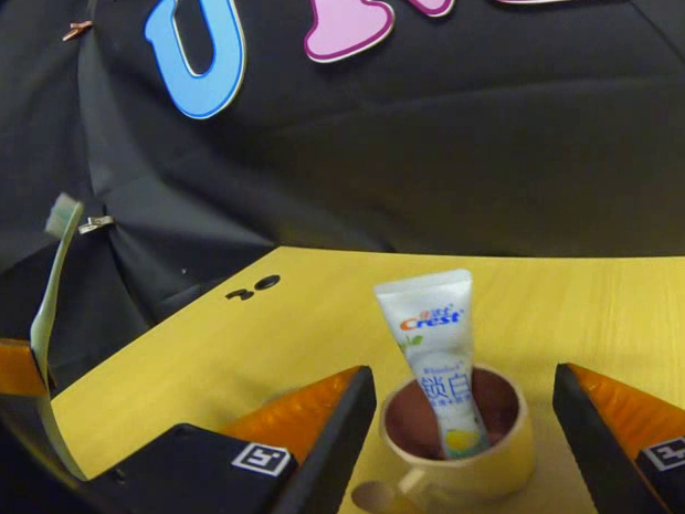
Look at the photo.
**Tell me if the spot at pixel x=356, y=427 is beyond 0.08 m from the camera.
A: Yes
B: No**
A

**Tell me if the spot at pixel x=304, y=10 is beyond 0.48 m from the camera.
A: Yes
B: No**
B

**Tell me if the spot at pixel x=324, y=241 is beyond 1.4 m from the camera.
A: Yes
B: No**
B

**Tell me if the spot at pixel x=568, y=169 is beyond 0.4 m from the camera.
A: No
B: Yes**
A

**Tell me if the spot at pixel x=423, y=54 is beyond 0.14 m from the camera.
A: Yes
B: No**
A

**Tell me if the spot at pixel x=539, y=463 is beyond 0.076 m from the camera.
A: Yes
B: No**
A

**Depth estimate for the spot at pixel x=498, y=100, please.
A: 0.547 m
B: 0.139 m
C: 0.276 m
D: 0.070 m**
C

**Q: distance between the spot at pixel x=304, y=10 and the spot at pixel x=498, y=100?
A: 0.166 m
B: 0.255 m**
B

